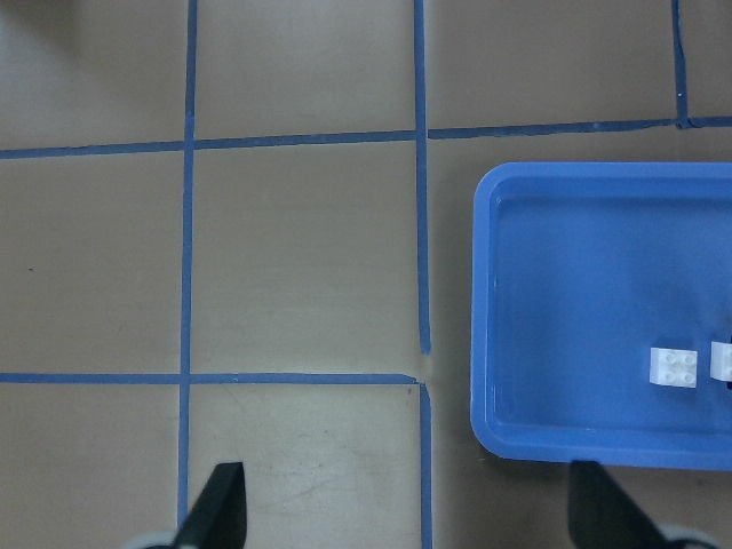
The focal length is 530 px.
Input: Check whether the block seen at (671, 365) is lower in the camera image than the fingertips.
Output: No.
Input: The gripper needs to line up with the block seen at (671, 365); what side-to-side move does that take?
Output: Just about 25.3 centimetres to the right.
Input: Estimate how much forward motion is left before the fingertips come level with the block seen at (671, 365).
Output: 29.9 centimetres from the fingertips.
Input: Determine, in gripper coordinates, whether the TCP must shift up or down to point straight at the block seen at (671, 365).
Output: It's down.
